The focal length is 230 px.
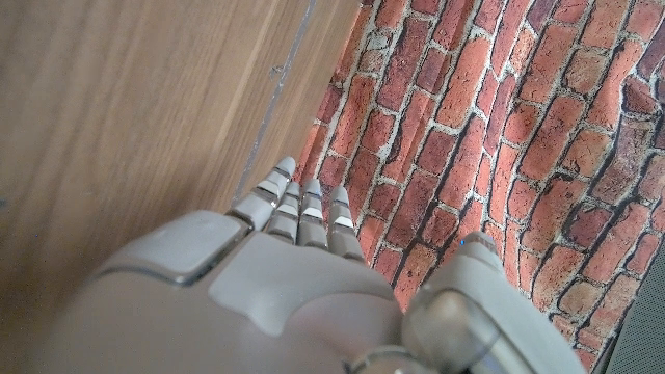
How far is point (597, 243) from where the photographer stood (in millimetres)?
529

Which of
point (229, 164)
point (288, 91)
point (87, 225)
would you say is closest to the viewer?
point (87, 225)

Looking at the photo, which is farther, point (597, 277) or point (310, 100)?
point (597, 277)

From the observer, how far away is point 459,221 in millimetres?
517

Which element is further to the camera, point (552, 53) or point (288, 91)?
point (552, 53)

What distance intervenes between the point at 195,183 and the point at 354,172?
0.406 metres

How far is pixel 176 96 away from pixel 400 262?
565mm

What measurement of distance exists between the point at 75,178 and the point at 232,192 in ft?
0.542

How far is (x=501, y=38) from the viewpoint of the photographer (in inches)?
20.27

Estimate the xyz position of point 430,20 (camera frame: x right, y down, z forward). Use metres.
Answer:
(0.208, -0.358, 0.510)

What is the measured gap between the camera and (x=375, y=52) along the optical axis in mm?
529

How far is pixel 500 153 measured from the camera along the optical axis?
0.564 metres

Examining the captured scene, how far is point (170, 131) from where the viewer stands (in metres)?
0.152

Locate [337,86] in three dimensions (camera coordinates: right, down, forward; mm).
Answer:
(1, -242, 556)

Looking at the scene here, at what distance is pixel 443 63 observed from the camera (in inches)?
19.90

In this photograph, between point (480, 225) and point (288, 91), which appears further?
point (480, 225)

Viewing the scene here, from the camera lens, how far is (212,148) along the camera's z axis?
0.203 m

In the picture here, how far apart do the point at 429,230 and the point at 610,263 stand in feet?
1.366

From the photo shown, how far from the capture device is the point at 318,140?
56.5 centimetres

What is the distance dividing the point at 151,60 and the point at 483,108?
0.585 m

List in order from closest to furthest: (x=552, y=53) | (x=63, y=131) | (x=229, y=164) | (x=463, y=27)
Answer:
(x=63, y=131), (x=229, y=164), (x=463, y=27), (x=552, y=53)

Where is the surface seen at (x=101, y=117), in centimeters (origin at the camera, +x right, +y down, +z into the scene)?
(-11.1, -3.4, 10.9)

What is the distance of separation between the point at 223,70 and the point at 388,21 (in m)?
0.491
